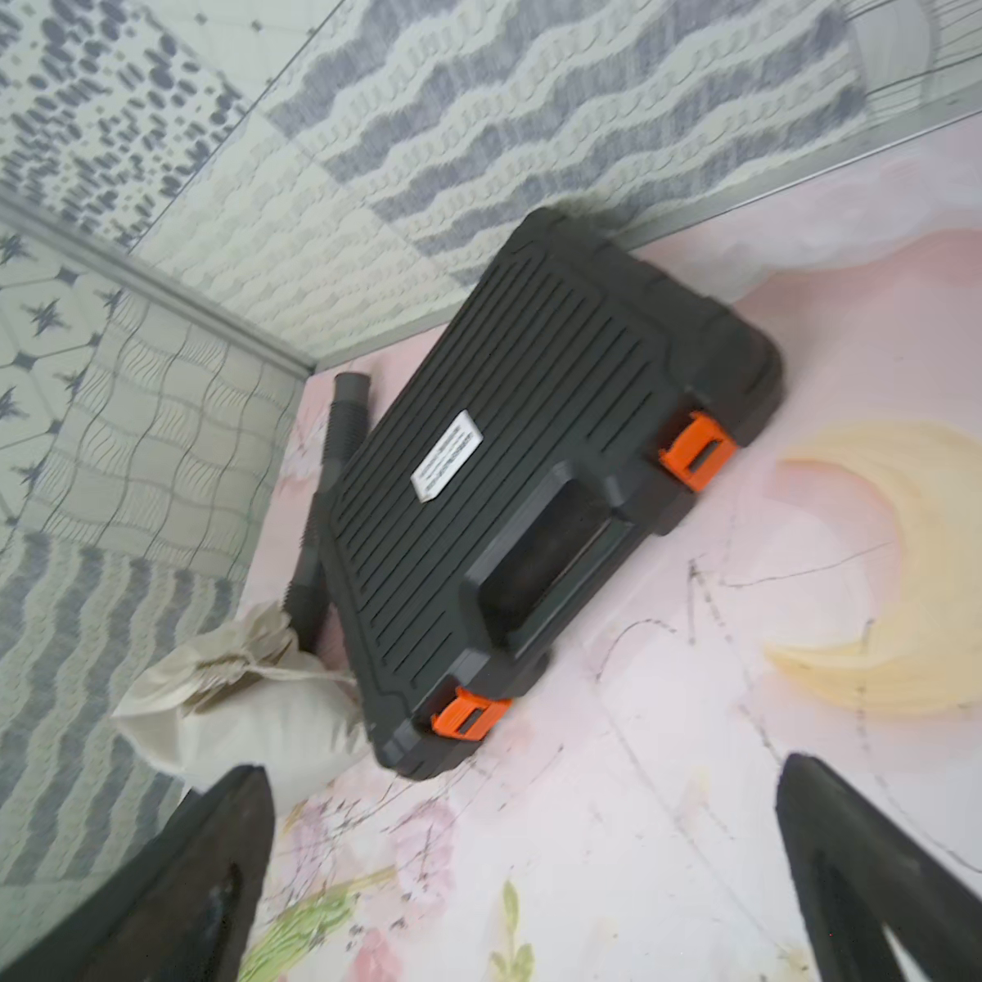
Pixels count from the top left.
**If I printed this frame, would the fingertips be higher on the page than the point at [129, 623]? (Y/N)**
N

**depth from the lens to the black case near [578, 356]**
0.381 m

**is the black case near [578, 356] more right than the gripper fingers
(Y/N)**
Y

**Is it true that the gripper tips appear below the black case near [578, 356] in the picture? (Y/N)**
Y

